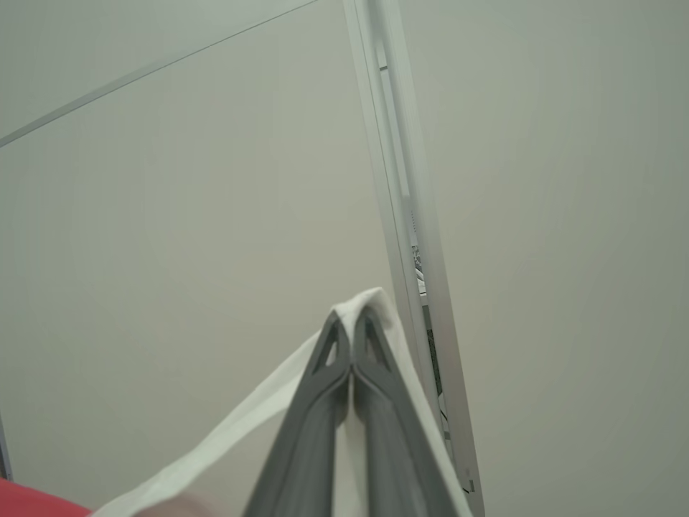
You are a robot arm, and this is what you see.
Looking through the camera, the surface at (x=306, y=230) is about 56.2cm away.
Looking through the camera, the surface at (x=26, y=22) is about 74.8cm away.
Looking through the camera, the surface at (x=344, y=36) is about 53.5cm away.
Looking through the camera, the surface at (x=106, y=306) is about 70.6cm away.
